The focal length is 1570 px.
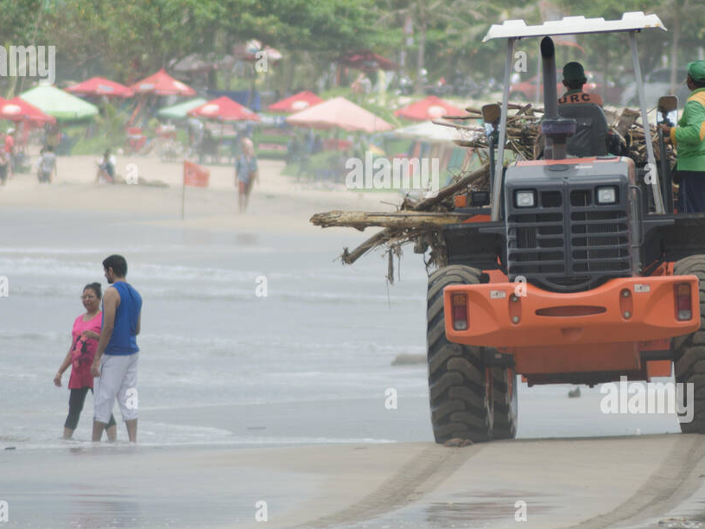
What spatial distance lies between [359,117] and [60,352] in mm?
30333

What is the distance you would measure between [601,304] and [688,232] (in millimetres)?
929

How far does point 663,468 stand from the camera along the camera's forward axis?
994 cm

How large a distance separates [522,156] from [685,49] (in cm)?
5824

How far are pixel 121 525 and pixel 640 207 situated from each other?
3.97 meters

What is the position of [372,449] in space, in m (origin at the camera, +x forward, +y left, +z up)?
(11.52, -0.15, -1.35)

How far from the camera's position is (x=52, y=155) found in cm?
4930

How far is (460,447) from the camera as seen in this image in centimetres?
1107

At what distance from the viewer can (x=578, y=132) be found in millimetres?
10124

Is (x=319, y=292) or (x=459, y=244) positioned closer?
(x=459, y=244)

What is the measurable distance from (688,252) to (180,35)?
5282 cm

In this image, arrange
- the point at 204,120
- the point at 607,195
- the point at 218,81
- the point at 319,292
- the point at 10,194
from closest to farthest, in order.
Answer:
the point at 607,195 → the point at 319,292 → the point at 10,194 → the point at 204,120 → the point at 218,81

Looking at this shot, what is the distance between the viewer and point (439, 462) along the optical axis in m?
10.5

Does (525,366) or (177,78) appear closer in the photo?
(525,366)

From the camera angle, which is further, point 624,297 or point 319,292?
point 319,292

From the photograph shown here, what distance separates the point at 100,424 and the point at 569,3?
2051 inches

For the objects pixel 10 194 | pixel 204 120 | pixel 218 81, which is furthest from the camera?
pixel 218 81

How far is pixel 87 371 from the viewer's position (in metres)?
13.3

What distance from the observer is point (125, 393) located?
13.1m

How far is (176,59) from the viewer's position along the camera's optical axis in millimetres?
64722

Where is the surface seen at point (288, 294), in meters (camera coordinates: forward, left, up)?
(28.84, 1.16, -0.55)

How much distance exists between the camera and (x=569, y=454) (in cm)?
1076

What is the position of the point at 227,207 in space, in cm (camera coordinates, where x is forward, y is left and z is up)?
(4577, 363, 165)
